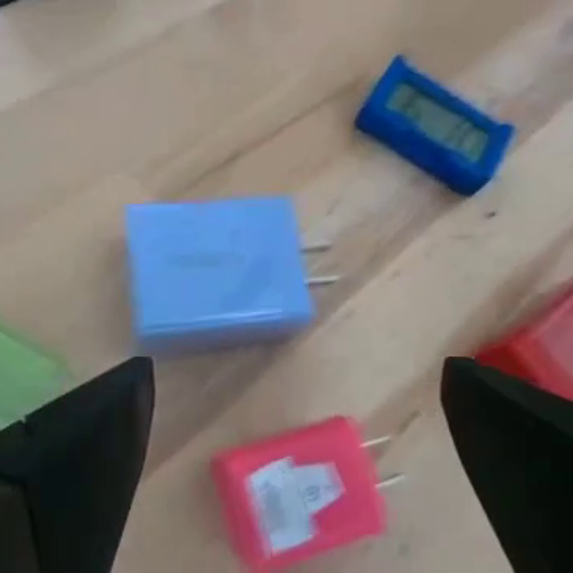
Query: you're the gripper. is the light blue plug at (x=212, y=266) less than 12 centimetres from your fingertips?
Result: yep
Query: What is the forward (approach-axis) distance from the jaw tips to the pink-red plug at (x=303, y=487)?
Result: 8 millimetres
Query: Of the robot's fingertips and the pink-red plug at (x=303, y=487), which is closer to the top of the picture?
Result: the robot's fingertips
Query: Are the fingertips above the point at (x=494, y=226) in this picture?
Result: nope
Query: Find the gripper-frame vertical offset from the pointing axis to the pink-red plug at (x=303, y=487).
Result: 36 millimetres down
